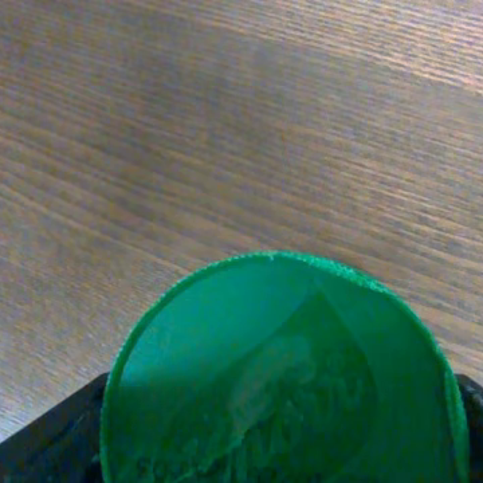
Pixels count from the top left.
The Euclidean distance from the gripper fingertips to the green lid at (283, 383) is 2.2cm.
